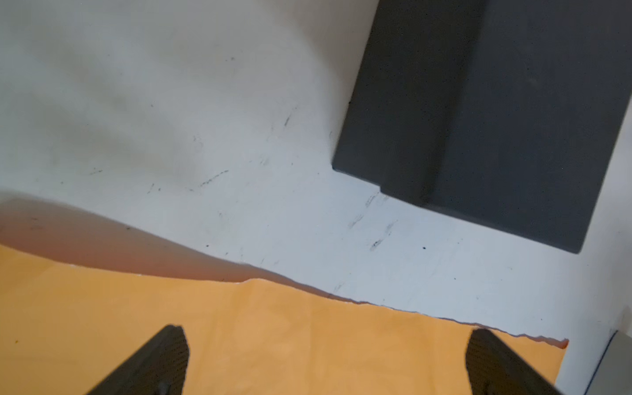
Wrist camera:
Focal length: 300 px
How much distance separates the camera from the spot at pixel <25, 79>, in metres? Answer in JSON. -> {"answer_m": 0.116}
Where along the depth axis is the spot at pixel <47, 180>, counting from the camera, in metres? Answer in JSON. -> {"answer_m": 0.126}
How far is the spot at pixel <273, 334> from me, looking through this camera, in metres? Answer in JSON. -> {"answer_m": 0.185}
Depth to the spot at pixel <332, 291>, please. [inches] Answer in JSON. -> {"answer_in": 7.9}
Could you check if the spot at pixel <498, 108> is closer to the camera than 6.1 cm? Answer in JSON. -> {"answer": false}
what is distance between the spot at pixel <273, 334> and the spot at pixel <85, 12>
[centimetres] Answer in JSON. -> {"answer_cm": 17.4}
